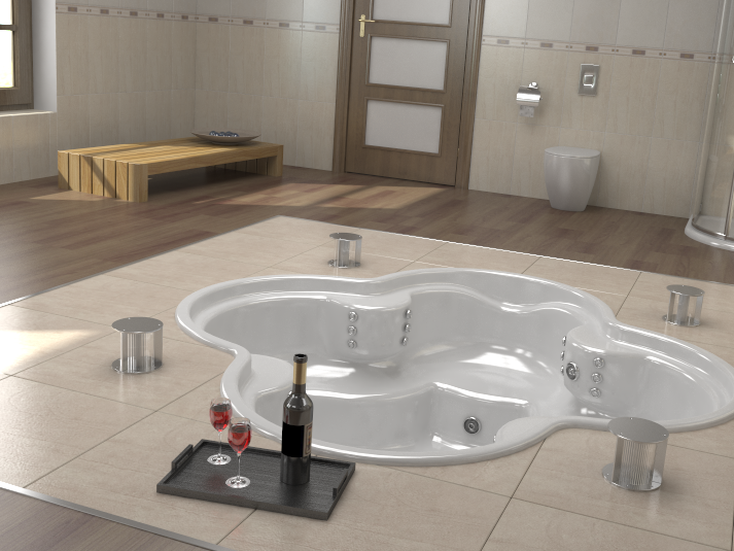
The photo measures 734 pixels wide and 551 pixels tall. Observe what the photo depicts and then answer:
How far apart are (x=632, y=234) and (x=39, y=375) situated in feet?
11.8

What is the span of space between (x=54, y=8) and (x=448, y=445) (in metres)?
3.73

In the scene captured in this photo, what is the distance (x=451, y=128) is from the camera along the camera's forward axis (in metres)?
6.40

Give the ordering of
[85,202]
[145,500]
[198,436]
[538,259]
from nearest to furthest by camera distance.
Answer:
1. [145,500]
2. [198,436]
3. [538,259]
4. [85,202]

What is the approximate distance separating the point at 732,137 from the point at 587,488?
132 inches

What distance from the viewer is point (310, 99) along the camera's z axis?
6772mm

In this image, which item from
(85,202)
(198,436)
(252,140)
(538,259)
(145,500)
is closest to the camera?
(145,500)

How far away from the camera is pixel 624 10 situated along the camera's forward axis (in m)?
5.75

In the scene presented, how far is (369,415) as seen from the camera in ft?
12.3

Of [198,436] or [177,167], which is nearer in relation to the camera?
[198,436]

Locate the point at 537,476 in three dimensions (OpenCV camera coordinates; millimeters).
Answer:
(427, 501, 2278)

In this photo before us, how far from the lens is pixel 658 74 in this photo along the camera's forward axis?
5749mm

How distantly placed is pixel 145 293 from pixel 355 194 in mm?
2568

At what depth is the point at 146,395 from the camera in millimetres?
2634

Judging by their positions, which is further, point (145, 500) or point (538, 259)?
point (538, 259)

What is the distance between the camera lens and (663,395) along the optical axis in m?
3.32

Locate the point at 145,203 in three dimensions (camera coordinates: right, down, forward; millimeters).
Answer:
(-1251, -410, 5243)

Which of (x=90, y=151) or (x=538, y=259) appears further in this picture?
(x=90, y=151)

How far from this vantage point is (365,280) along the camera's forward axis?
12.7 feet

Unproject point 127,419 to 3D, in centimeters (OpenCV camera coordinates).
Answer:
(-63, 38, 248)

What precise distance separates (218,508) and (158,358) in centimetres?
89

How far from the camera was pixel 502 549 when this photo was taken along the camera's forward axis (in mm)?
1950

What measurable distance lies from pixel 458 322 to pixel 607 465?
6.01 feet
